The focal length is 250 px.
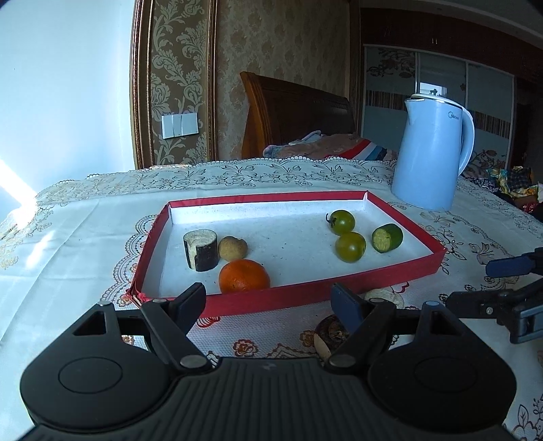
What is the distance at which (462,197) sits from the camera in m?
0.532

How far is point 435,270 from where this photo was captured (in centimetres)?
25.1

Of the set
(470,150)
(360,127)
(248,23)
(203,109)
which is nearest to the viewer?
(470,150)

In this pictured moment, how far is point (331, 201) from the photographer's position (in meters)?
0.384

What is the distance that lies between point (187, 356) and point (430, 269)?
276mm

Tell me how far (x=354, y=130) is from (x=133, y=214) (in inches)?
107.50

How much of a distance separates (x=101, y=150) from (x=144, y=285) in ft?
2.453

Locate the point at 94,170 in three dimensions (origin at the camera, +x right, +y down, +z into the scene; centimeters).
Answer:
(-60.2, -18.8, 70.0)

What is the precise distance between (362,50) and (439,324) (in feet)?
13.170

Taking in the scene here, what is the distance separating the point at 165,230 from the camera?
29.8 centimetres

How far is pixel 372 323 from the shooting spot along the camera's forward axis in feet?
0.258

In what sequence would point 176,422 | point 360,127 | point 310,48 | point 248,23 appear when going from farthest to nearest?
point 360,127, point 310,48, point 248,23, point 176,422

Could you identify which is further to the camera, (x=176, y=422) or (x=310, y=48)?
(x=310, y=48)

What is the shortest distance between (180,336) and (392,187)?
0.550 meters

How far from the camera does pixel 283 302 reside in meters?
0.202

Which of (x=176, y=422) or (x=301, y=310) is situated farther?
(x=301, y=310)

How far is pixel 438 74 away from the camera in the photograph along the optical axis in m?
2.514

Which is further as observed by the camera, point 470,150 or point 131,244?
point 470,150

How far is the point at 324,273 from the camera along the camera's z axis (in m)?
0.256

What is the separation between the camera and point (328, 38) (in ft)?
6.064

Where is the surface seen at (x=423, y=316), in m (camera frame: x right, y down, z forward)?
(0.057, 0.034, 0.078)

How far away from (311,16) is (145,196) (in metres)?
2.037

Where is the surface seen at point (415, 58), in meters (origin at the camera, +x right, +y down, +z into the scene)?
(2.052, -2.352, 2.560)
